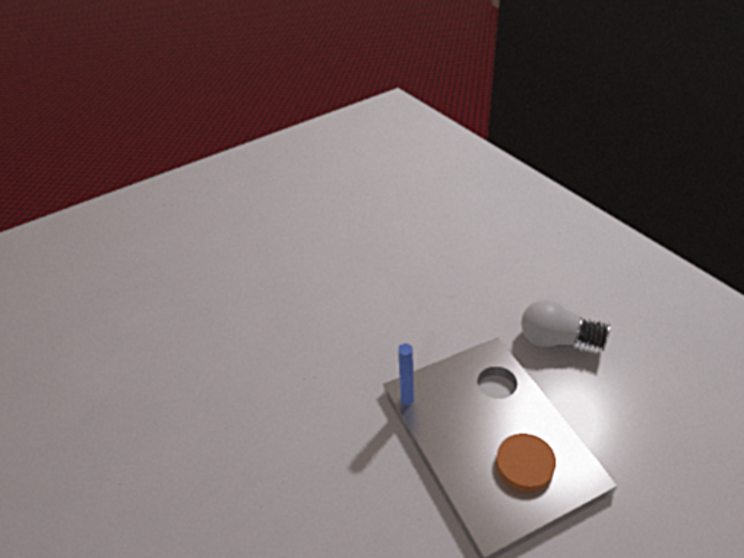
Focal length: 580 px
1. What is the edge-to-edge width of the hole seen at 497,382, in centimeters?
3.4 centimeters
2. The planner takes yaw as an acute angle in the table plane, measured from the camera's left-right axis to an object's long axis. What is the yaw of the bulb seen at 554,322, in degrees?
22 degrees
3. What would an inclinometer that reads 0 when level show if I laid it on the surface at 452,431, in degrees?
0 degrees
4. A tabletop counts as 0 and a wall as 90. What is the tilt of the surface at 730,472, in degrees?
0 degrees
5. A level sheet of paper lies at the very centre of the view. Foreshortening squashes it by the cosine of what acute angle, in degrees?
47 degrees
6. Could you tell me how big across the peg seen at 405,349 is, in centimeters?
1.1 centimeters
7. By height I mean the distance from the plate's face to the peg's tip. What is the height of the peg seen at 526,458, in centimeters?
0.9 centimeters
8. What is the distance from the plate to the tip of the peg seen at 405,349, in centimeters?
6.4 centimeters
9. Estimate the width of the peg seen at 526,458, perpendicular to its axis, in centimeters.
4.3 centimeters
